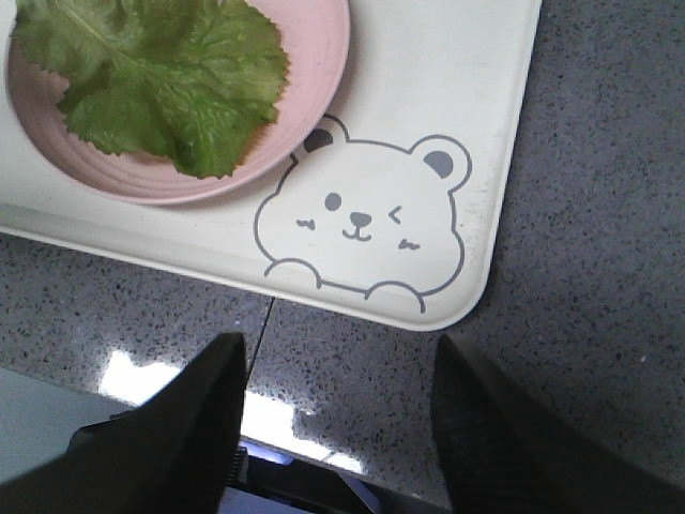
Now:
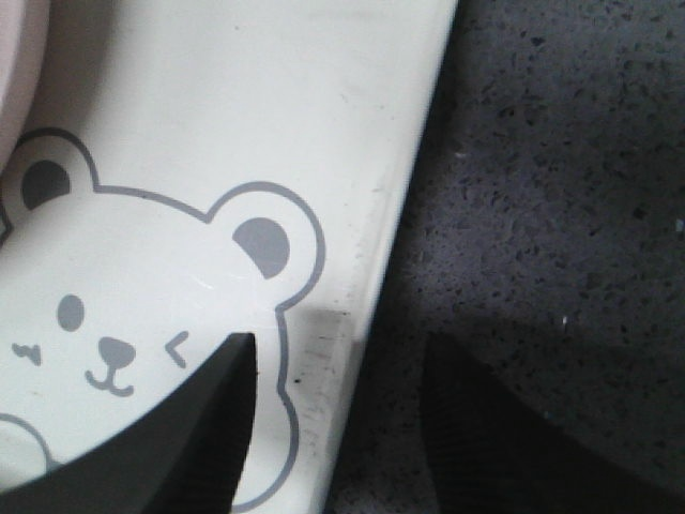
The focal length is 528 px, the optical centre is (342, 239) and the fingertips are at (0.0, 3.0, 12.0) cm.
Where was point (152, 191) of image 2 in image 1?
[379, 141]
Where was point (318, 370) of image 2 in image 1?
[473, 219]
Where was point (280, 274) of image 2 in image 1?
[449, 176]
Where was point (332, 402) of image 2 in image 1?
[483, 232]
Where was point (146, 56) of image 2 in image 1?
[375, 81]
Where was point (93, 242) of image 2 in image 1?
[346, 166]
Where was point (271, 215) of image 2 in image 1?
[443, 149]
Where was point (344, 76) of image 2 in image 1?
[475, 89]
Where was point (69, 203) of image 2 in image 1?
[331, 149]
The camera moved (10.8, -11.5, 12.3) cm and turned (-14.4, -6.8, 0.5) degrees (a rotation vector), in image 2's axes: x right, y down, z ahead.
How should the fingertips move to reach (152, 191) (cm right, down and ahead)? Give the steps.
In image 1: (379, 141)
Lens distortion: small
With the camera's turn undone = (379, 141) rotated by (14.4, 6.8, -0.5) degrees = (447, -10)
Parallax in x = 447 - 152 = 295 px
Pixels from centre = 447 - 342 = 105 px
Depth = (focal length × move right - pixels from centre × move ahead) / parallax = (528 × 10.8 - 105 × 12.3) / 295 = (5702.4 - 1291.5) / 295 = 4410.9 / 295 = 15.0 cm
Right of the camera = (x - centre x) × depth / focal length = (152 - 342) × 15.0 / 528 = -5.4 cm
Down from the camera = (y - centre y) × depth / focal length = (191 - 239) × 15.0 / 528 = -1.4 cm
From the fingertips = (right, down, depth) - fingertips = (-5.4, -1.4, 15.0) - (0.0, 3.0, 12.0) = (-5.4, -4.4, 3.0) cm
Between the fingers? no
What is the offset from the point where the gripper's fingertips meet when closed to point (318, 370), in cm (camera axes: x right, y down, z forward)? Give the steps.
In image 1: (473, 219)
Lens distortion: small
With the camera's turn undone = (473, 219) rotated by (14.4, 6.8, -0.5) degrees = (549, 77)
Parallax in y = 77 - 370 = -293 px
Pixels from centre = 77 - 239 = -162 px
Depth = (focal length × move down - pixels from centre × move ahead) / parallax = (528 × (-11.5) - (-162) × 12.3) / (-293) = (-6072 - (-1992.6)) / (-293) = -4079.4 / (-293) = 13.9 cm
Right of the camera = (x - centre x) × depth / focal length = (318 - 342) × 13.9 / 528 = -0.6 cm
Down from the camera = (y - centre y) × depth / focal length = (370 - 239) × 13.9 / 528 = 3.4 cm
From the fingertips = (right, down, depth) - fingertips = (-0.6, 3.4, 13.9) - (0.0, 3.0, 12.0) = (-0.6, 0.4, 1.9) cm
Between the fingers? no
